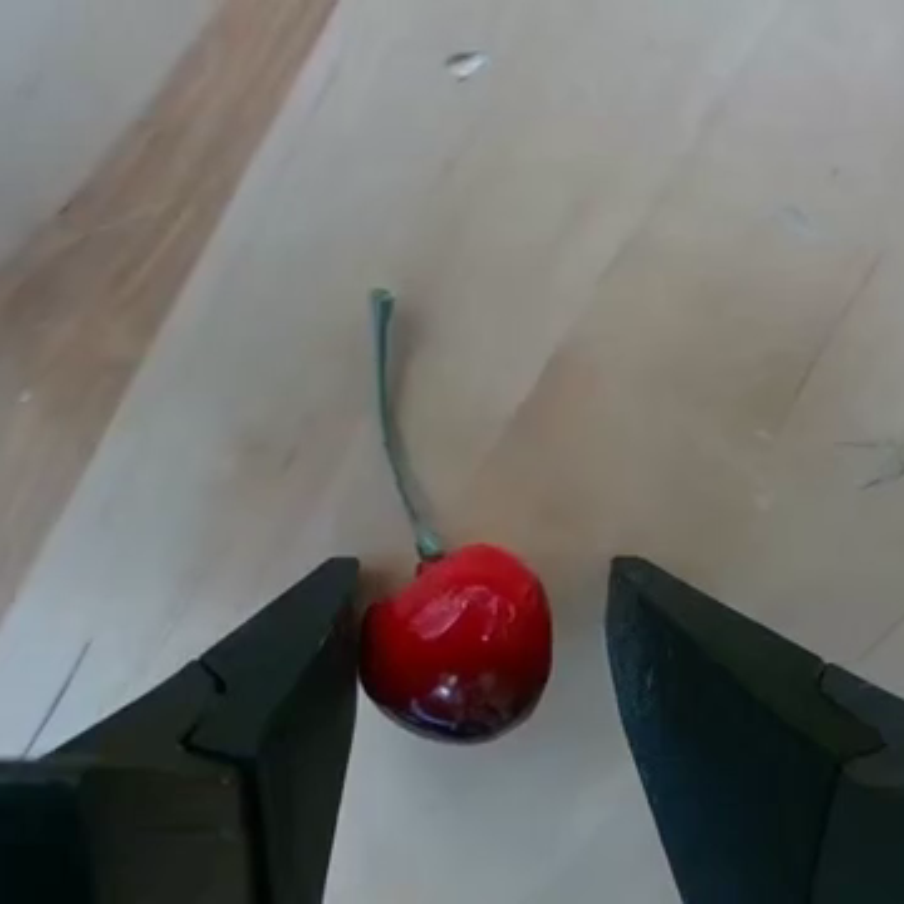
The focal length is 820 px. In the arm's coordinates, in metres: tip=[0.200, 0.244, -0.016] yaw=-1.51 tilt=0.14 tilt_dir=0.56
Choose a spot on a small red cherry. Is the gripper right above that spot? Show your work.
Small red cherry: at (458, 639)
Going straight down, the gripper lands at: (498, 600)
Gap right in the image ≈ -0.005 m
Gap up in the image ≈ -0.001 m
Image right, in the arm's axes = (cos(yaw), sin(yaw)) = (cos(-1.51), sin(-1.51)) = (0.061, -0.998)
Image up, in the arm's axes = (-sin(yaw), cos(yaw)) = (0.998, 0.061)
Move = gap right * image right + gap up * image up = -0.005 * (0.061, -0.998) + (-0.001) * (0.998, 0.061) = (-0.001, 0.005) m
Goal = tip + move = (0.200, 0.244) + (-0.001, 0.005) = (0.199, 0.249) m
Length of the move = sqrt((-0.001)^2 + 0.005^2) = 0.005 m
Lined up (within 0.02 m)? 0.005 < 0.02, so yes
